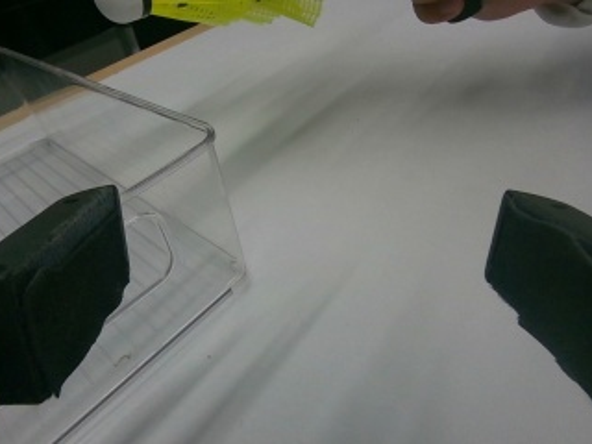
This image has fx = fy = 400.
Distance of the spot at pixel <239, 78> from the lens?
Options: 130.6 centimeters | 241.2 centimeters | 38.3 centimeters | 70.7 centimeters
38.3 centimeters
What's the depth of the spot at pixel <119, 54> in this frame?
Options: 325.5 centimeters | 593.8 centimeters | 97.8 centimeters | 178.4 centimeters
178.4 centimeters
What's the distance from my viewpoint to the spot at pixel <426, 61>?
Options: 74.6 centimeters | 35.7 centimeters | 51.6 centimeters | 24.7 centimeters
35.7 centimeters
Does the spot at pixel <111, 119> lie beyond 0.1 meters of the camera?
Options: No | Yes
Yes
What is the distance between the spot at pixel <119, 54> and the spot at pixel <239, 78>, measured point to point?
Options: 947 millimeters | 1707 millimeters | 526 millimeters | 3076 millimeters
1707 millimeters
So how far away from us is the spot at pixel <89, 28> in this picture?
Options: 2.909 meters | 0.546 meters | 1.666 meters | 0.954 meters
1.666 meters
